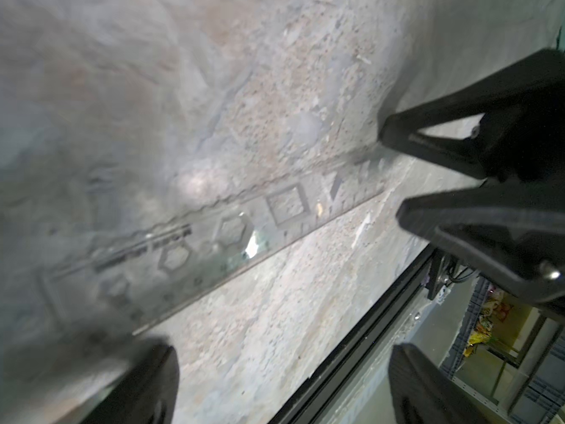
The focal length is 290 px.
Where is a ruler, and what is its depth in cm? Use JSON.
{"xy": [128, 286], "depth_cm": 8.0}
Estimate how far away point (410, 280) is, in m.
0.279
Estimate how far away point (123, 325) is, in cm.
8.3
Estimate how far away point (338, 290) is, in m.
0.175
